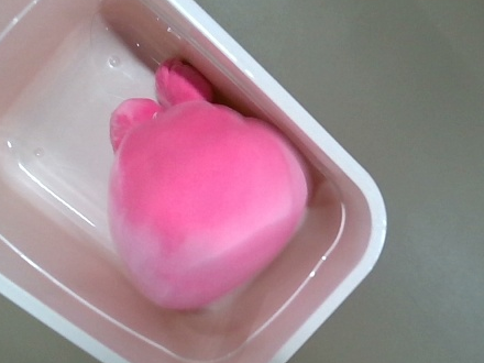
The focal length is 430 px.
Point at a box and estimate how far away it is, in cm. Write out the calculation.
Pixel: (348, 180)
Opposite edges: (26, 310), (234, 41)
Span in the image = sqrt((234 - 26)**2 + (310 - 41)**2) = 340 px
True span ~ 24.1 cm
Depth = focal length * true span / span in the image = 430 * 24.1 / 340 = 30.5 cm
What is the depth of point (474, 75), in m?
0.455
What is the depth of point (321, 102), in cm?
43.9
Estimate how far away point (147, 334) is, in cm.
38.2
